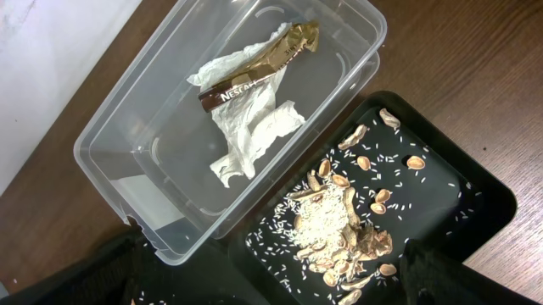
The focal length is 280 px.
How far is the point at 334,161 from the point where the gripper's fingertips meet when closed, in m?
0.260

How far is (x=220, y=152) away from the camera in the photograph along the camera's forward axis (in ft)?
1.229

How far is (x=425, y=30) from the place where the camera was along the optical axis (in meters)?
0.320

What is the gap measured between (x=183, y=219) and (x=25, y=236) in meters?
0.322

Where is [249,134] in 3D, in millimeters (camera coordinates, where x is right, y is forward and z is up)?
(-24, 328, 21)

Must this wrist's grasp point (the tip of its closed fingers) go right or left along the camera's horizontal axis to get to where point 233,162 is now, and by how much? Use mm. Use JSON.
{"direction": "left", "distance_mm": 45}

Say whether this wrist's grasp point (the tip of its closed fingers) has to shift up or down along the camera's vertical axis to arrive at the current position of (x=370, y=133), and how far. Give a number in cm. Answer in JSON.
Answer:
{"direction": "up", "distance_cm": 5.7}

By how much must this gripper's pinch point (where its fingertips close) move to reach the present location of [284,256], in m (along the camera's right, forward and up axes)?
(0.020, 0.258, -0.099)

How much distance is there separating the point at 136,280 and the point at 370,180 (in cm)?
29.0

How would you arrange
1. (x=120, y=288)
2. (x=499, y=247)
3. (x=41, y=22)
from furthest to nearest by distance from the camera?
(x=41, y=22) > (x=499, y=247) > (x=120, y=288)

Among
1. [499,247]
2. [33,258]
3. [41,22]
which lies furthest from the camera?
[33,258]

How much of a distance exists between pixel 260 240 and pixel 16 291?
17.38 inches

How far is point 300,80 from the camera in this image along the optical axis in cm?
35.2

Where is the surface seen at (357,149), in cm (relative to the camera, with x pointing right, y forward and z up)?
(10.7, 33.4, 0.3)

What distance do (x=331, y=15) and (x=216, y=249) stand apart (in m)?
0.338

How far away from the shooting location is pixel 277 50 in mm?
338

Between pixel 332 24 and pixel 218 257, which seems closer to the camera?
pixel 332 24

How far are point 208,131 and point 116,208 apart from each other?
0.484ft

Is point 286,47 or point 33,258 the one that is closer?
point 286,47

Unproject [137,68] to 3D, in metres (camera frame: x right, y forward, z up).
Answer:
(-0.143, 0.299, 0.092)

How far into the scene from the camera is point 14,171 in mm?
460

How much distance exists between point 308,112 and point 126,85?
0.213 metres

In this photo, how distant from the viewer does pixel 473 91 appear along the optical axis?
0.307 metres

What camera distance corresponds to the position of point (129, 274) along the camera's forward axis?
0.292 ft

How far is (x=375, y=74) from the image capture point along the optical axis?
1.089 ft

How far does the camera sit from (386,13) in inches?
13.01

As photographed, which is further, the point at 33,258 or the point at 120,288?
the point at 33,258
